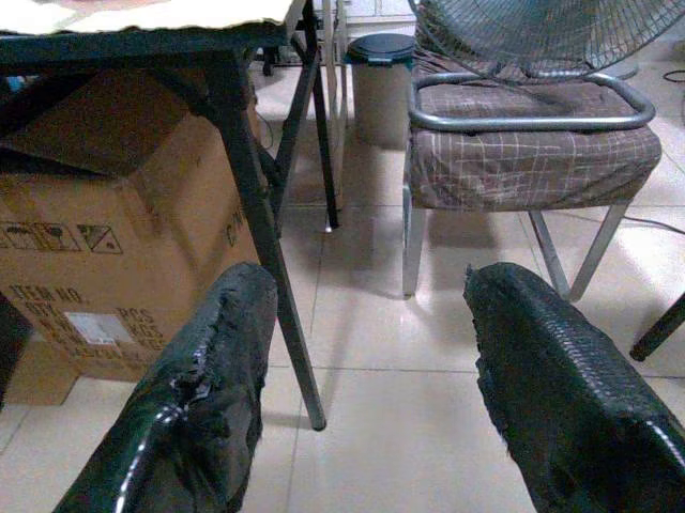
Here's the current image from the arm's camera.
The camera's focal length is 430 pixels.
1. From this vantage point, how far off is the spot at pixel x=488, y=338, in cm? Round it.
About 9cm.
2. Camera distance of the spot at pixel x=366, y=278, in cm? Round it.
About 101cm.
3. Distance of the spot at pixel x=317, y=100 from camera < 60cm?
No.
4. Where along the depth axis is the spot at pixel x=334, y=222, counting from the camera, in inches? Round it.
About 44in.
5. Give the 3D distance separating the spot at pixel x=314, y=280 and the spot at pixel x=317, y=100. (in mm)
About 400mm.
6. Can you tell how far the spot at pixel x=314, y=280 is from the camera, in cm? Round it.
About 101cm.
